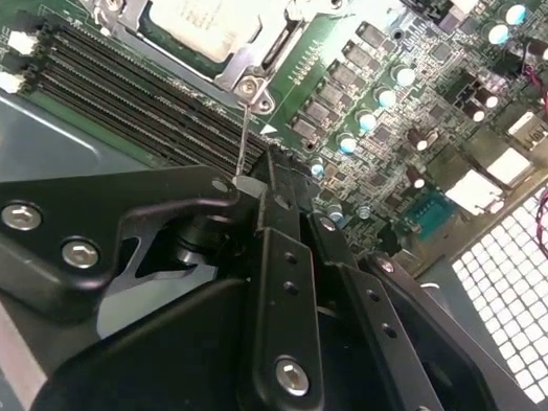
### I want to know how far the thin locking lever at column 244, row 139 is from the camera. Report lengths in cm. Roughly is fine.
21

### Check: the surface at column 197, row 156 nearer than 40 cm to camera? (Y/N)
Y

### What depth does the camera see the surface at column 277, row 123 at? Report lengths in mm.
209

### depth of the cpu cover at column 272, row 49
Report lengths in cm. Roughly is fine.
18

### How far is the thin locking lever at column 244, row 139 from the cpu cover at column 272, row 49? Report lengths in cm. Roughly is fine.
5

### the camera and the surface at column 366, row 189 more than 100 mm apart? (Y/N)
Y

